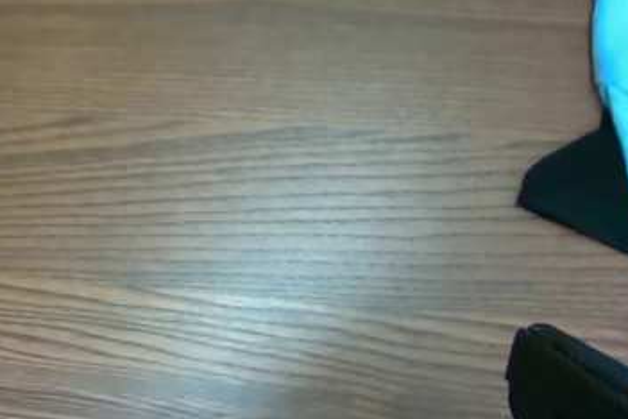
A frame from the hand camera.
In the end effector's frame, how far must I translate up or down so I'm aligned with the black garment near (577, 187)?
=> You'd move 108 millimeters down.
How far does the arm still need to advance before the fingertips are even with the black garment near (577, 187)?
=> About 252 millimeters, forward only.
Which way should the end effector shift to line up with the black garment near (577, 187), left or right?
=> Right, as far as I can tell.
